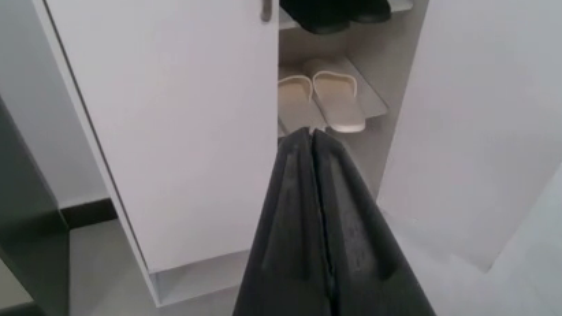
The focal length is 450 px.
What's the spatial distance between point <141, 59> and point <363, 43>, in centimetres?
53.4
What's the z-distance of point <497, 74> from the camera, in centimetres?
72.8
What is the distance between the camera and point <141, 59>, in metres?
0.583
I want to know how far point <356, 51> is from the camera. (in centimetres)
99.9
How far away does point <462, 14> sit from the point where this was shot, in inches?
27.2
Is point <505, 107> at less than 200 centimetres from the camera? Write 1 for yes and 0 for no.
1
